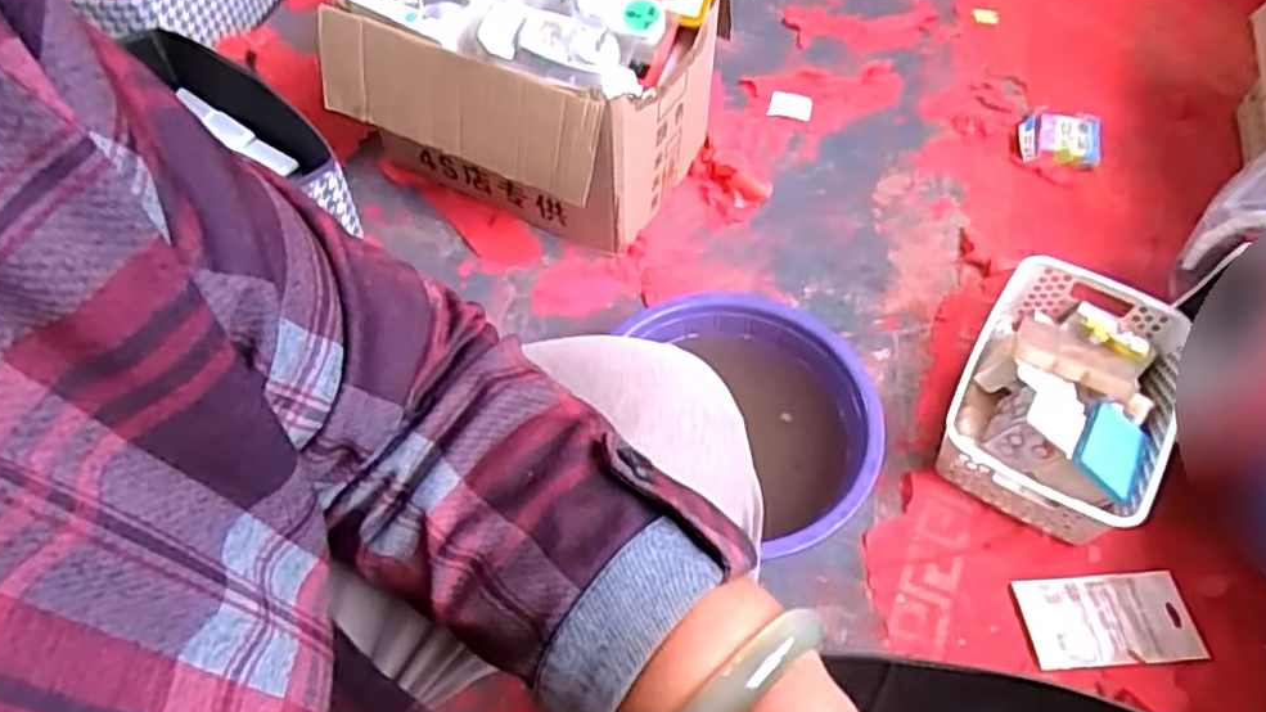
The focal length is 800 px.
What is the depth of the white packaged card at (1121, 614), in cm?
77.1
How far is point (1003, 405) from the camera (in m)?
0.822
